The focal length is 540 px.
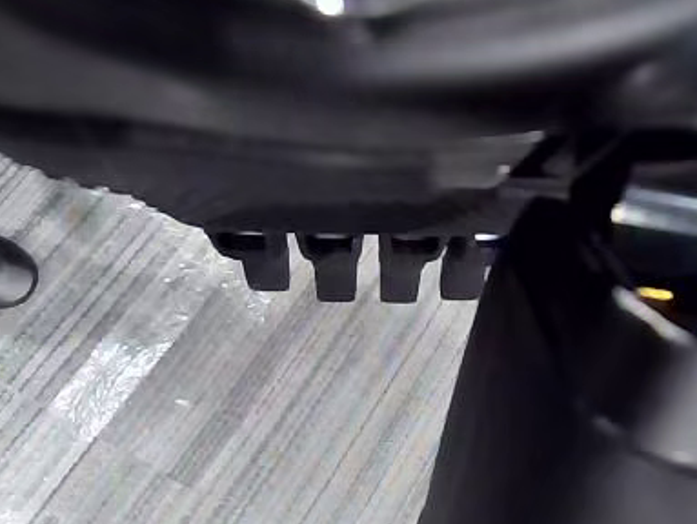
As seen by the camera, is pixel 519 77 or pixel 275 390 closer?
pixel 519 77

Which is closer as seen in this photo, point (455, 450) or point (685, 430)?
point (685, 430)

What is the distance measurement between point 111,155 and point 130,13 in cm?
1.7

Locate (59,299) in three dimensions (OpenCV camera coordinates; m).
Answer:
(-0.290, 0.040, 0.563)

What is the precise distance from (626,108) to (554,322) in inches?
0.79

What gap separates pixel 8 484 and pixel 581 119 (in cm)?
64.1

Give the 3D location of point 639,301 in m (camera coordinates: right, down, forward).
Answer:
(0.024, 0.003, 0.043)

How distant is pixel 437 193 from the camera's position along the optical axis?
66 millimetres

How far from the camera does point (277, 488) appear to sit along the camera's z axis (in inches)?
24.33

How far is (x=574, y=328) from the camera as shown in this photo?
46mm

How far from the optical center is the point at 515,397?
1.97 inches

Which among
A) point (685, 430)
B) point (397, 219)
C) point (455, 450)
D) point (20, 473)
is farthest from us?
point (20, 473)

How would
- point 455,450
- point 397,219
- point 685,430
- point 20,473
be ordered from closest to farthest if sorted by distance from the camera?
point 685,430, point 455,450, point 397,219, point 20,473

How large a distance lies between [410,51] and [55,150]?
0.038m

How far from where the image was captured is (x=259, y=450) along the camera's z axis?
0.613m

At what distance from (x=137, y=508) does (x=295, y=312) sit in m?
0.273

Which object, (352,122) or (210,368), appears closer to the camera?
(352,122)

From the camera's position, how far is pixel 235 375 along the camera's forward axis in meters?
0.614

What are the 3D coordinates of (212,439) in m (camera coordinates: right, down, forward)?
(-0.152, 0.200, 0.597)

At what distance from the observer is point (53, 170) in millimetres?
65

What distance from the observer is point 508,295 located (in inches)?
2.16

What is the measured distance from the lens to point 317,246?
0.437 feet

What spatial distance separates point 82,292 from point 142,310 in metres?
0.059
